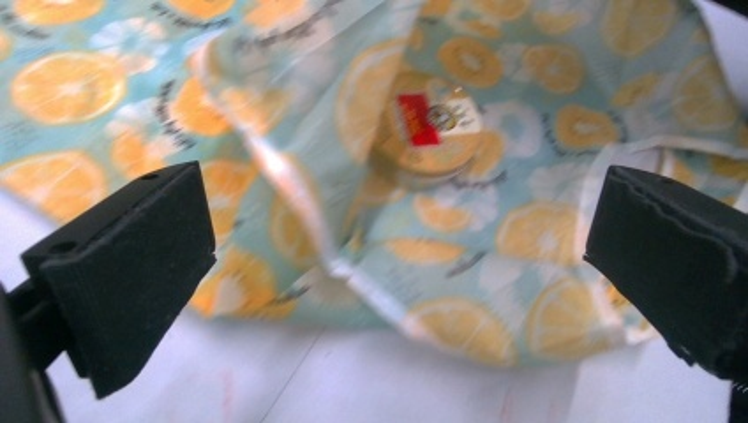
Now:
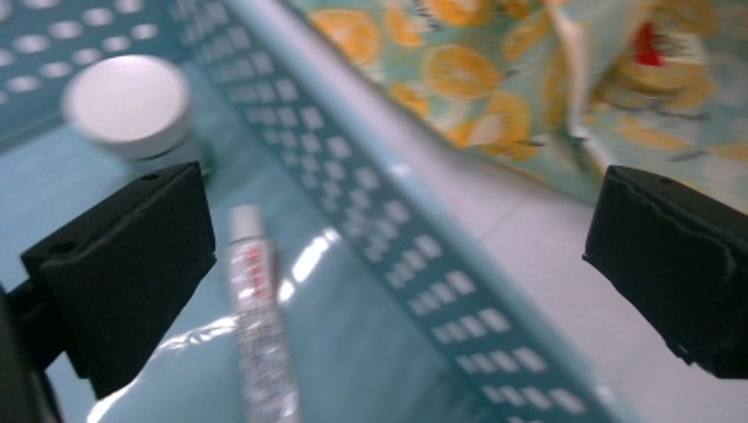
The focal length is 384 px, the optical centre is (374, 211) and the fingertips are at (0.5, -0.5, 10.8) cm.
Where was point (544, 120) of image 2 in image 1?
[294, 265]
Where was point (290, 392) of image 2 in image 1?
out of view
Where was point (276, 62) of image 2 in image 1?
out of view
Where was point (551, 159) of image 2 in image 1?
[320, 303]
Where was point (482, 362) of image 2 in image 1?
out of view
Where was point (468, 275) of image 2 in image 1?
out of view
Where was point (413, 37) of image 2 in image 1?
[158, 163]
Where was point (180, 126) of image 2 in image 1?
out of view
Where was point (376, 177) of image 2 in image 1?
out of view
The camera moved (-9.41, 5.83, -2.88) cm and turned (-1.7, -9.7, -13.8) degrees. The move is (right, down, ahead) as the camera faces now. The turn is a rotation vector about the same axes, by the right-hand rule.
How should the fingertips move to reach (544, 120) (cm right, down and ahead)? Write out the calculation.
Match in image 1: (294, 265)
Lens distortion: small
Corrected for the turn = (294, 265) rotated by (1.7, 9.7, 13.8) degrees = (351, 240)
Shift in x = 351 - 544 = -193 px
Pixels from centre = 351 - 374 = -23 px
Depth = (focal length * move right - pixels from centre * move ahead) / shift = (384 * (-9.41) - (-23) * (-2.88)) / (-193) = (-3613.44 - 66.24) / (-193) = -3679.68 / (-193) = 19.1 cm
Right of the camera = (x - centre x) * depth / focal length = (544 - 374) * 19.1 / 384 = 8.5 cm
Down from the camera = (y - centre y) * depth / focal length = (120 - 211) * 19.1 / 384 = -4.5 cm
From the fingertips = (right, down, depth) - fingertips = (8.5, -4.5, 19.1) - (0.5, -0.5, 10.8) = (8.0, -4.0, 8.3) cm
If I closed now, would that point be between the fingertips? no
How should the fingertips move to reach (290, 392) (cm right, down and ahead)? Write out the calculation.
Match in image 1: out of view, so can't triangulate
Depth by eye: about 14.6 cm
Right of the camera = (x - centre x) * depth / focal length = (290 - 374) * 14.6 / 384 = -3.2 cm
Down from the camera = (y - centre y) * depth / focal length = (392 - 211) * 14.6 / 384 = 6.9 cm
From the fingertips = (right, down, depth) - fingertips = (-3.2, 6.9, 14.6) - (0.5, -0.5, 10.8) = (-3.7, 7.4, 3.8) cm
If I closed now, would that point be between the fingertips? no
